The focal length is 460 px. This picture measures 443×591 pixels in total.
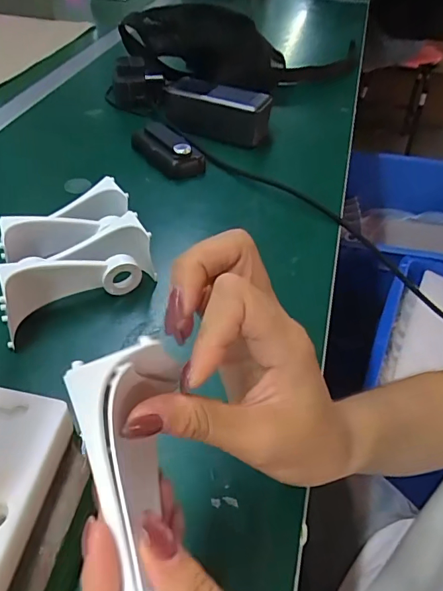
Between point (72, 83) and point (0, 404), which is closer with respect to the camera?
point (0, 404)

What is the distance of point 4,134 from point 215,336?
1.771 feet

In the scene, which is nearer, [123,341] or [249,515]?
[249,515]

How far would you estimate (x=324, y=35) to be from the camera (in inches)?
41.25

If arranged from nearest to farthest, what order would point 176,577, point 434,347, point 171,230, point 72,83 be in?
1. point 176,577
2. point 171,230
3. point 72,83
4. point 434,347

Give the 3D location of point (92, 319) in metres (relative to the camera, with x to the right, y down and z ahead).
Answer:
(-0.108, 0.020, 0.370)

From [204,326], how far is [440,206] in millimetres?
1219

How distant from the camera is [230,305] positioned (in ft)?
0.586

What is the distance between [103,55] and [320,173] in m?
0.488

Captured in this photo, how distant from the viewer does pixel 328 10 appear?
41.43 inches

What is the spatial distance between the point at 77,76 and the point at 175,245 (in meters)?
0.449

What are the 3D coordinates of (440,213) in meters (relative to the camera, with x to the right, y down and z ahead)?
(0.553, -0.209, 1.247)

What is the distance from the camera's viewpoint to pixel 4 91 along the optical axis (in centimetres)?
68.2

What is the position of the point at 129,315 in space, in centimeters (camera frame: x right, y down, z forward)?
(-7.8, 1.7, 37.6)

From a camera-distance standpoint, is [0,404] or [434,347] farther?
[434,347]

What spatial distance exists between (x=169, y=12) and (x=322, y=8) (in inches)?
20.85

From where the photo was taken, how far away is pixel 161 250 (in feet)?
1.472

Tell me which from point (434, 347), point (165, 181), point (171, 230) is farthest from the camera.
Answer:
point (434, 347)

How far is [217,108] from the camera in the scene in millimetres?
571

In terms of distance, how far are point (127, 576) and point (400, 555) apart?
32.7cm

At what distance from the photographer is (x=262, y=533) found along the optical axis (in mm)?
266

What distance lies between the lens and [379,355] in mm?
758

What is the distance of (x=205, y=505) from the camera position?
274 mm
